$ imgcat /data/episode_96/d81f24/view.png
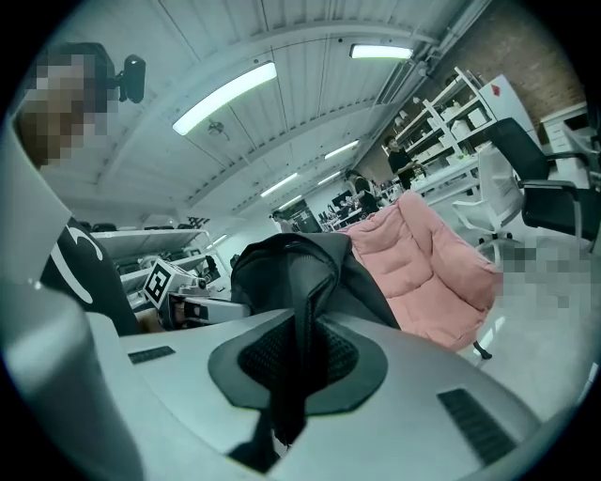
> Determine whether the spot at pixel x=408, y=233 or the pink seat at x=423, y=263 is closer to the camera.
The pink seat at x=423, y=263.
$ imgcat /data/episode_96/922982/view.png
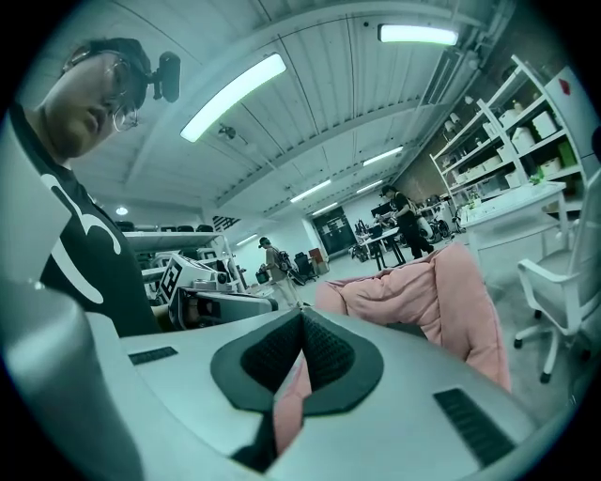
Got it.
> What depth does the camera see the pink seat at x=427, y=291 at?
0.37 m.
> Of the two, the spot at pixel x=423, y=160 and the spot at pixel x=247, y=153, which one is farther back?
The spot at pixel x=423, y=160.
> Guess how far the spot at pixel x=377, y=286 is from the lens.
0.50 m.
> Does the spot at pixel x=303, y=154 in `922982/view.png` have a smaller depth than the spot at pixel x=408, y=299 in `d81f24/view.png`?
No.
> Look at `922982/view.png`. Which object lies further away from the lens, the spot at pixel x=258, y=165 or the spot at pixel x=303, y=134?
The spot at pixel x=258, y=165.
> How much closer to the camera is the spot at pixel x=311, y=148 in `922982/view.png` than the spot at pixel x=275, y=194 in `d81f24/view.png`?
2.63 m.
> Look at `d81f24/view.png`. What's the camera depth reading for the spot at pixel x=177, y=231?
1.56 m.
